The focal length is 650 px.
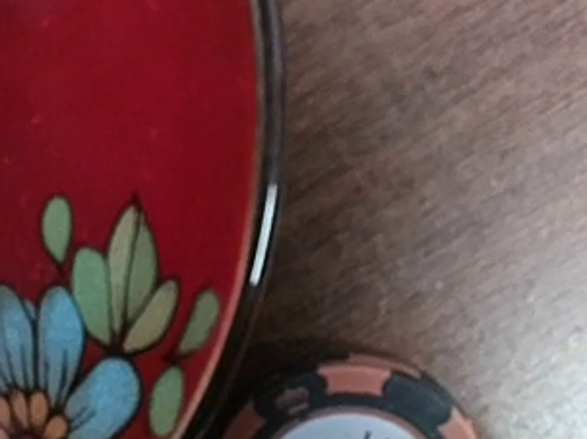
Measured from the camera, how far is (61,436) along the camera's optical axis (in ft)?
0.28

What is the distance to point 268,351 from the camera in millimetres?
94

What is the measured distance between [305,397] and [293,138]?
3.6 cm

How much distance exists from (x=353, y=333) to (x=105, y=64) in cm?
5.1

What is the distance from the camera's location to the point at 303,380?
0.09 meters

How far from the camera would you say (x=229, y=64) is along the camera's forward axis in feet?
0.23

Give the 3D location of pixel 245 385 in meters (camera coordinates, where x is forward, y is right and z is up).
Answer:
(0.095, -0.007, -0.025)

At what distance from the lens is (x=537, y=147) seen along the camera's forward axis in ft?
0.29

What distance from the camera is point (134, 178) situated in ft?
0.26

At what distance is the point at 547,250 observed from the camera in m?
0.09

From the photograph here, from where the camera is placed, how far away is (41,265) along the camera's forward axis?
86mm

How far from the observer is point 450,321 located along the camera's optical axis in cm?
9.2

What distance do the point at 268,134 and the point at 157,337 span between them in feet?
0.10

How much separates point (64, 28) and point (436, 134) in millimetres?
53

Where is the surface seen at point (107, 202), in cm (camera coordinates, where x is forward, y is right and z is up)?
(8.2, -2.4, 0.2)

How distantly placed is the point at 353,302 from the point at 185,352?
2.7cm

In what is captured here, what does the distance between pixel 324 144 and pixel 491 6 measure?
0.101 feet

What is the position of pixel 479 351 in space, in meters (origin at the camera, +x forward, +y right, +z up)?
(0.092, 0.027, -0.020)
